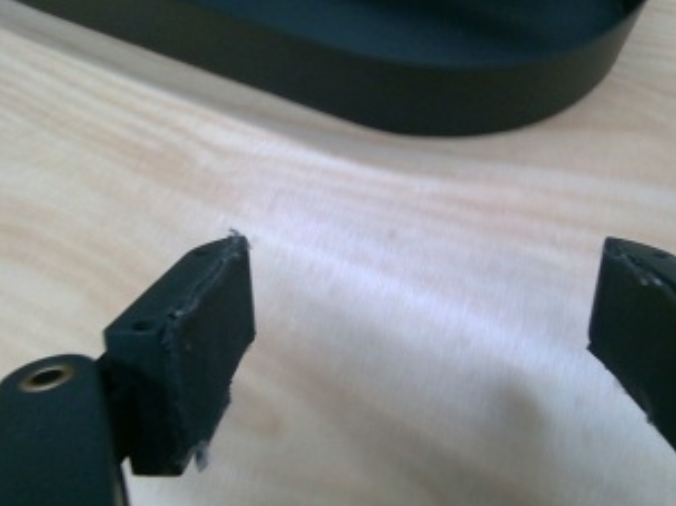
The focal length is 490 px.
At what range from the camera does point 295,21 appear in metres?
0.186

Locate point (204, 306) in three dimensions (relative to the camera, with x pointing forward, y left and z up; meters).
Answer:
(0.079, 0.021, -0.008)

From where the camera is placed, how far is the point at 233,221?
14.7cm

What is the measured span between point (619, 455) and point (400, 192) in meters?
0.090

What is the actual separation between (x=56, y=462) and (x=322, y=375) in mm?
74

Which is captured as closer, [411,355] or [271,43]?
[411,355]

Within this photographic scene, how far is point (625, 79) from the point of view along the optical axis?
6.46 inches

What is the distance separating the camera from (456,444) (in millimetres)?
112

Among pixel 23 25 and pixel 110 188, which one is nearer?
pixel 110 188

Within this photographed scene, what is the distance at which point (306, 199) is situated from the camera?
0.149 meters

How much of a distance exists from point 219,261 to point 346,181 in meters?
0.071

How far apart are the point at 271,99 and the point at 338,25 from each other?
0.140ft

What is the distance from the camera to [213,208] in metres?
0.150

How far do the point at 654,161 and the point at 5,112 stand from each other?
0.718 ft

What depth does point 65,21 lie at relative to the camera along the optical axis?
7.83 inches

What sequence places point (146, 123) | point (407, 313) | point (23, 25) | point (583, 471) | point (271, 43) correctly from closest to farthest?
point (583, 471) → point (407, 313) → point (271, 43) → point (146, 123) → point (23, 25)

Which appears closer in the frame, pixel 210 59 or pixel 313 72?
pixel 313 72

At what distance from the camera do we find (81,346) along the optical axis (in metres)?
0.132

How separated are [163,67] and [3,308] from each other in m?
0.097

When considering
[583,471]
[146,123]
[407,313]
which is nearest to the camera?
[583,471]

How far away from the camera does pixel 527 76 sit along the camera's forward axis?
0.445ft

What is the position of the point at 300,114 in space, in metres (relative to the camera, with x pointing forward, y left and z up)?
(0.166, 0.012, 0.047)

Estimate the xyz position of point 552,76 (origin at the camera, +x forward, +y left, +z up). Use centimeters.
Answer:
(13.9, -6.4, 5.3)
